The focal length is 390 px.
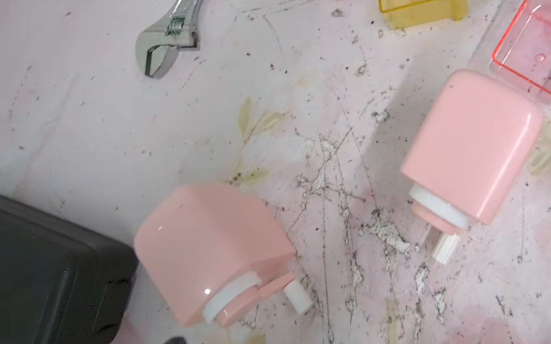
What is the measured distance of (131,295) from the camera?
0.362 meters

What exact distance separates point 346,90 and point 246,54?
9.4 centimetres

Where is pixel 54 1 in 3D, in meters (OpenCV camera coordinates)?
(-0.213, -0.163, 0.449)

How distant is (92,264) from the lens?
0.320 m

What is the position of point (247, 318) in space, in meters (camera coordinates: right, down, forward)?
(-0.017, 0.100, 0.313)

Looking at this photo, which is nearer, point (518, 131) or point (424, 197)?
point (518, 131)

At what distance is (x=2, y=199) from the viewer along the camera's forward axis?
1.347 ft

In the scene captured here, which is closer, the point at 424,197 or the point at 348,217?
the point at 424,197

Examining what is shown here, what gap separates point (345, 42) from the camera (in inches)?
11.72

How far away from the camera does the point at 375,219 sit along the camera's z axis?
273mm

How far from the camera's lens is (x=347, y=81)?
0.294m

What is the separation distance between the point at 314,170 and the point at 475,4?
166 mm

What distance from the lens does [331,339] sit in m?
0.280

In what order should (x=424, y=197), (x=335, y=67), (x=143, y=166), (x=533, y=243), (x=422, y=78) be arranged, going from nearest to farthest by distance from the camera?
(x=424, y=197) → (x=533, y=243) → (x=422, y=78) → (x=335, y=67) → (x=143, y=166)

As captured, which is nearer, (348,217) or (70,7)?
(348,217)

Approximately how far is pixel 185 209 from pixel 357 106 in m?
0.134

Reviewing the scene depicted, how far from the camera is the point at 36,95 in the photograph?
17.44 inches

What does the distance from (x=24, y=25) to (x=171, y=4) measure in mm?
176

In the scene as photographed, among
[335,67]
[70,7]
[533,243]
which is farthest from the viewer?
[70,7]

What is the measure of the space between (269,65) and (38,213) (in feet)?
0.744

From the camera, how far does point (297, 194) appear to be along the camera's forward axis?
0.303 metres

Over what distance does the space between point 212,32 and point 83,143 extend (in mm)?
152

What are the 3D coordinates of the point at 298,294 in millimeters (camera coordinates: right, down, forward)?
(18, 76, 274)
